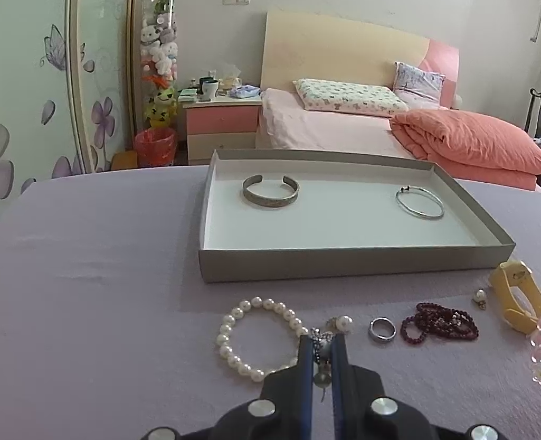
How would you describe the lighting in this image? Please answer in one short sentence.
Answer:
The scene is evenly and brightly lit.
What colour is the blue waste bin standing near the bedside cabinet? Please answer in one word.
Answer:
Red
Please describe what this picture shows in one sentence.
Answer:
A black gripper is positioned over a table with assorted jewellery and a shallow grey-rimmed tray holding two bangles, with a bed and a bedside cabinet in the background.
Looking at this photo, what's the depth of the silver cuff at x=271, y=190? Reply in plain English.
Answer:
About 0.40 m from the camera.
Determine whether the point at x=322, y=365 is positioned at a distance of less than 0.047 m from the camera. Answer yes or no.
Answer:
No
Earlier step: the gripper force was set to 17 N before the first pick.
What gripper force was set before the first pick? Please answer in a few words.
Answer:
It was 17 N.
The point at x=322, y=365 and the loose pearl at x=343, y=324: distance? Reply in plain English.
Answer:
~0.13 m
